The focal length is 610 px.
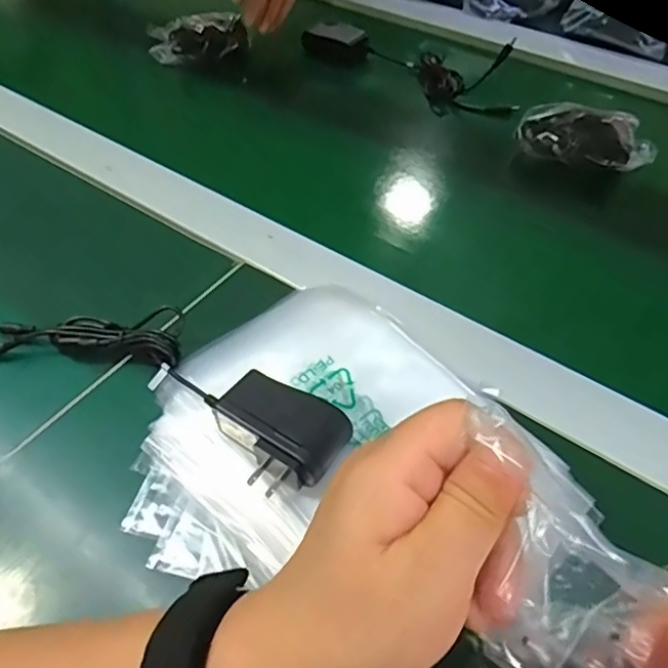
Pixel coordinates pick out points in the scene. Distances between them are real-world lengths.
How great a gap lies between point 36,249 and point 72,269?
3.1 cm

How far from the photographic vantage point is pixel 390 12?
0.823 metres

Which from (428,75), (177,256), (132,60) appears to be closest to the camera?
(177,256)

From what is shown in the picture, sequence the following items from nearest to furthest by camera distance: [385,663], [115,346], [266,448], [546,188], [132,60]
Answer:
[385,663]
[266,448]
[115,346]
[546,188]
[132,60]

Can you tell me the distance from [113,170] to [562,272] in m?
0.455

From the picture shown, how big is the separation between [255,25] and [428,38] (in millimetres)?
256

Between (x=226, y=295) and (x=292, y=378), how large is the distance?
0.118m

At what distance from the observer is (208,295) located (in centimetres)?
46.9

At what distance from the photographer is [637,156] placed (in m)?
0.549

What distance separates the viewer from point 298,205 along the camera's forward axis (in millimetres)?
1072

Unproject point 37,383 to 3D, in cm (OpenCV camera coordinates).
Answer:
(-20.7, 3.5, 42.3)

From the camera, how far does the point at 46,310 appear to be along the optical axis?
1.611 ft

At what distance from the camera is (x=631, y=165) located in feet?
1.802

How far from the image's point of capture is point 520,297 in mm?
628

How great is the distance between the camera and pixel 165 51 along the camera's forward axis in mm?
706

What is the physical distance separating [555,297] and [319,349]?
323 millimetres

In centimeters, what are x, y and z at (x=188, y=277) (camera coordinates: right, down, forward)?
(-11.6, -4.5, 48.3)

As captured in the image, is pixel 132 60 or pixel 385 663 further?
pixel 132 60

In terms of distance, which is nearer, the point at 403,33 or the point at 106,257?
the point at 106,257

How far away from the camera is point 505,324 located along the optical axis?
63.4cm

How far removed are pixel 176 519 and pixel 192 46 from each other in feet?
1.891

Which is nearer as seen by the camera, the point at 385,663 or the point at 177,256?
the point at 385,663

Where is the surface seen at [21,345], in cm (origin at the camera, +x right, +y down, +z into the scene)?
(-22.0, 0.8, 42.6)
